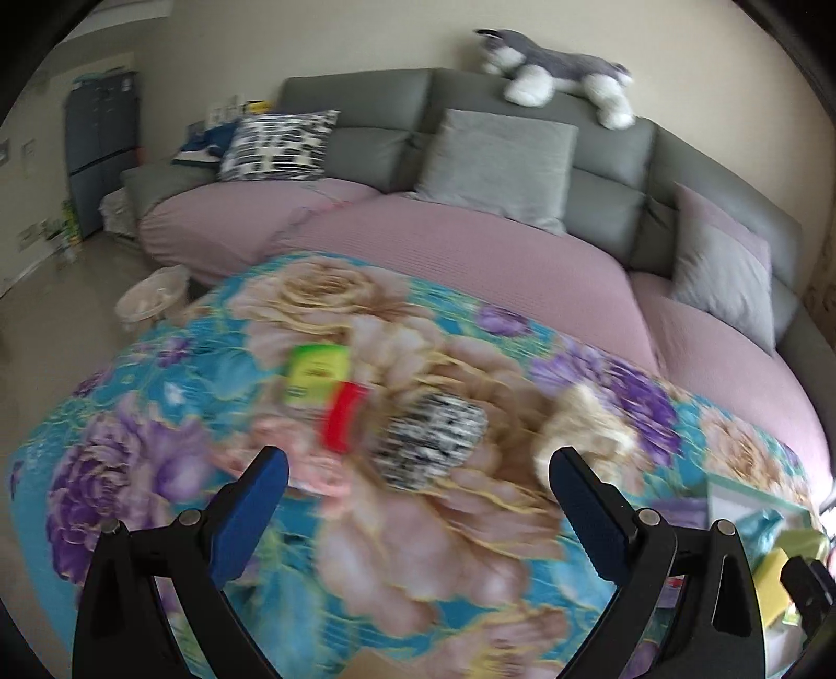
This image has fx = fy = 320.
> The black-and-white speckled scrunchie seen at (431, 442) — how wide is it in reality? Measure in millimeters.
54 millimeters
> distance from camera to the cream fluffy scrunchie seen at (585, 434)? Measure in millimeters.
About 218 millimeters from the camera.
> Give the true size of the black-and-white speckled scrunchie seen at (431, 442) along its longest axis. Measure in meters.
Roughly 0.086 meters at its longest.
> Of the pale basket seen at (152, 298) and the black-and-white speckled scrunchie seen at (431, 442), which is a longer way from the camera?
Farther: the pale basket
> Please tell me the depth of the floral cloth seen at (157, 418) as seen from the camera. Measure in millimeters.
It's 214 millimeters away.
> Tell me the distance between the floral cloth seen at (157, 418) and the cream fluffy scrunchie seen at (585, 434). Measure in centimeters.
About 36.2 centimeters, straight-line.
